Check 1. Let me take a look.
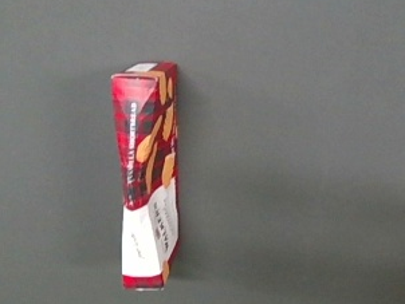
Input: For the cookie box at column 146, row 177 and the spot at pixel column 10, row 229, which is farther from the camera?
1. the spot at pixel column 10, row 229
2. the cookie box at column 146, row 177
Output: 1. the spot at pixel column 10, row 229
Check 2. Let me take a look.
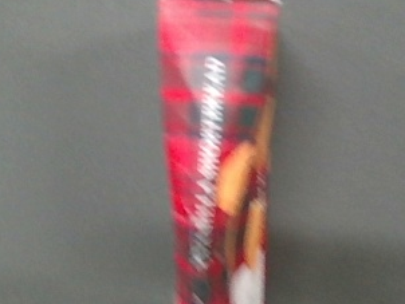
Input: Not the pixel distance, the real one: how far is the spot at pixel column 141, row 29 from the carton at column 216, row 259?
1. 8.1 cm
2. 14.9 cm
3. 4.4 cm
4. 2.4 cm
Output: 2. 14.9 cm
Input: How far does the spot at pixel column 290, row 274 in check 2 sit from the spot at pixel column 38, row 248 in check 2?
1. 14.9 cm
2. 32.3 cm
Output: 1. 14.9 cm
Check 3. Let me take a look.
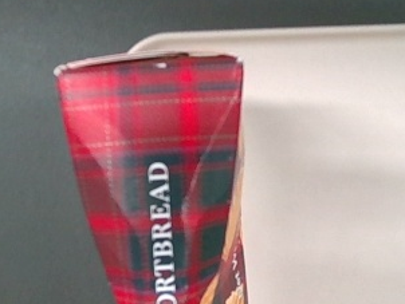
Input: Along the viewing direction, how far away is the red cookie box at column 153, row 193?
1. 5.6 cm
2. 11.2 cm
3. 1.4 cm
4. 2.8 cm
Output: 2. 11.2 cm
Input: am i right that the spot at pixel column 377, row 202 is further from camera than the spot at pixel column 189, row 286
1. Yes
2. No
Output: 1. Yes
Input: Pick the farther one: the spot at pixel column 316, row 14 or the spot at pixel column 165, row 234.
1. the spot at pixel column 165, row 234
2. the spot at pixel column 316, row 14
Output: 2. the spot at pixel column 316, row 14
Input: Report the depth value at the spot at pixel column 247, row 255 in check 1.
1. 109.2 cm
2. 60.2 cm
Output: 2. 60.2 cm
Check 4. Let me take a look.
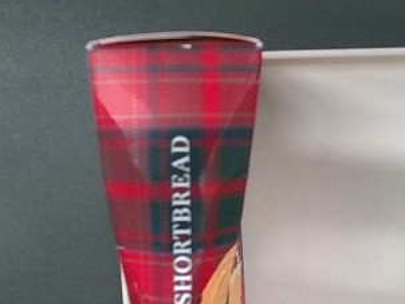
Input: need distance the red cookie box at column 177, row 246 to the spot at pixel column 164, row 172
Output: 1.9 cm
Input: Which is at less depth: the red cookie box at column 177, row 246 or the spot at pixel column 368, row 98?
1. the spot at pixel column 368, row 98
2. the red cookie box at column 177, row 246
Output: 2. the red cookie box at column 177, row 246
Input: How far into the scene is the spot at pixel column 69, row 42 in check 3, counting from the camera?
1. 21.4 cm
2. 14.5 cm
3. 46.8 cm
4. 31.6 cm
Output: 4. 31.6 cm
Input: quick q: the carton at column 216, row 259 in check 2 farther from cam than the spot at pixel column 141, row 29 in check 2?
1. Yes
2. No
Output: 2. No
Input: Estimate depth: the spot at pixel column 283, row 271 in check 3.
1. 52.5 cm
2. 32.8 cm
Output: 2. 32.8 cm
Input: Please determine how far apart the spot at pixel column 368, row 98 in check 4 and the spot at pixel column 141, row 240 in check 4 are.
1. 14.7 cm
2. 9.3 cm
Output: 1. 14.7 cm
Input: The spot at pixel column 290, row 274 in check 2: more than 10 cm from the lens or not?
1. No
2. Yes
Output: 2. Yes
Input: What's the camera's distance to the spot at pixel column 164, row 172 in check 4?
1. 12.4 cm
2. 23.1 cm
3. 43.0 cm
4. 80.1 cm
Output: 1. 12.4 cm
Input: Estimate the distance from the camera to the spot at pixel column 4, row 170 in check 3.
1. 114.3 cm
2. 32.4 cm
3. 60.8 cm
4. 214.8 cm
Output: 2. 32.4 cm
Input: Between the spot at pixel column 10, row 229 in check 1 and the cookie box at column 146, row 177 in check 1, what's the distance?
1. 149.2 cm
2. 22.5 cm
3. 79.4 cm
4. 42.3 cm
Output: 2. 22.5 cm
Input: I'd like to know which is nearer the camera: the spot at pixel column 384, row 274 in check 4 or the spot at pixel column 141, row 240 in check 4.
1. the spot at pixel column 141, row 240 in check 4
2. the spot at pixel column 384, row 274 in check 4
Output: 1. the spot at pixel column 141, row 240 in check 4
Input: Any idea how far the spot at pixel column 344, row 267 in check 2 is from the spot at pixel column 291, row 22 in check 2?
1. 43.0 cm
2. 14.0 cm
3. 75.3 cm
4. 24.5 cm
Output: 2. 14.0 cm
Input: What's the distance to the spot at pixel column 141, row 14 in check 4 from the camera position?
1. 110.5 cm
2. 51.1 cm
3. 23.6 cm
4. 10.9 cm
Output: 3. 23.6 cm
